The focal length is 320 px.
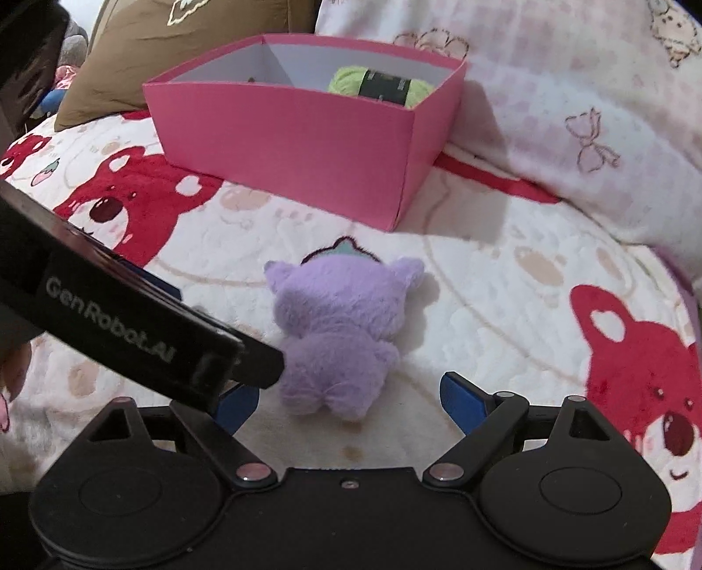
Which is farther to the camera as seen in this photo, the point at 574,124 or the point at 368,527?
the point at 574,124

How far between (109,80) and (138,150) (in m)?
0.290

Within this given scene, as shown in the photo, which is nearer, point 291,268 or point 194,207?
point 291,268

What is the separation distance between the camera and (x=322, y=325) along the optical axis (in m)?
0.163

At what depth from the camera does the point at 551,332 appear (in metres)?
0.197

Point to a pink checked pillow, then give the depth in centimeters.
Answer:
(570, 88), 23.3 centimeters

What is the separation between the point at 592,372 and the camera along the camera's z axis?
0.177 metres

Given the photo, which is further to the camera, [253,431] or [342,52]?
[342,52]

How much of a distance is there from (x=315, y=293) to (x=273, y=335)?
1.68 inches

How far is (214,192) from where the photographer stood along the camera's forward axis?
281 mm

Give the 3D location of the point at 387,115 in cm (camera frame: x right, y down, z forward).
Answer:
(2.3, -11.5, 17.4)

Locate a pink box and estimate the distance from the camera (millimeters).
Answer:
[298, 136], 215 millimeters

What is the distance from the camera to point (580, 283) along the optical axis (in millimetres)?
226

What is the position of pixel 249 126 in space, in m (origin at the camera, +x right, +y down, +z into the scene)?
(-0.079, -0.142, 0.226)

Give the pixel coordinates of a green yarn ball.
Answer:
(377,86)

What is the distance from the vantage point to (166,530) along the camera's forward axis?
37 millimetres

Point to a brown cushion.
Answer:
(175, 39)

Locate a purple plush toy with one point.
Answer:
[338, 324]

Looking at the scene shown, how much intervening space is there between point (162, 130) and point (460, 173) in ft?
1.047

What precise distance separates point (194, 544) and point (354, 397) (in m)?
0.110

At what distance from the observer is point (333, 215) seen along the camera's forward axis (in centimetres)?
26.5

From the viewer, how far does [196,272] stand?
22.4cm
